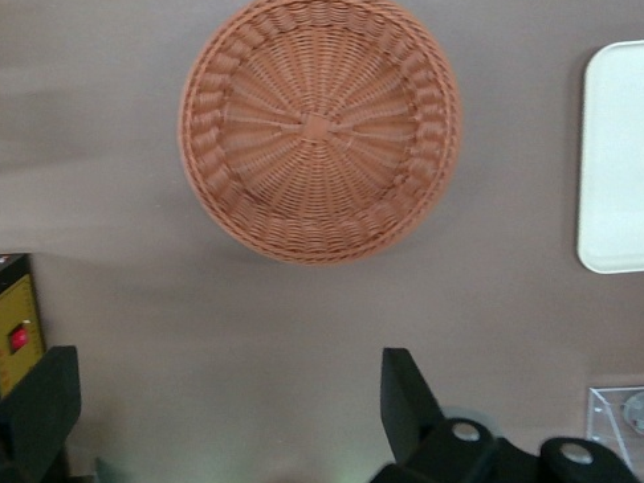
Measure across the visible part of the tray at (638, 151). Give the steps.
Actual size: about 26.8 cm
Edges: (634, 41), (634, 271)
Size in pixels = 271 - 41 = 230 px
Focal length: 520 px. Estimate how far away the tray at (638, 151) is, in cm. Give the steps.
Depth = focal length * actual size / size in pixels = 520 * 26.8 / 230 = 60.6 cm
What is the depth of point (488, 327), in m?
0.64
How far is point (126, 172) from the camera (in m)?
0.61
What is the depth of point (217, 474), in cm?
70.0
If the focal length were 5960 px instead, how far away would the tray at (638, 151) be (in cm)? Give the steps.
Depth = focal length * actual size / size in pixels = 5960 * 26.8 / 230 = 694.5 cm
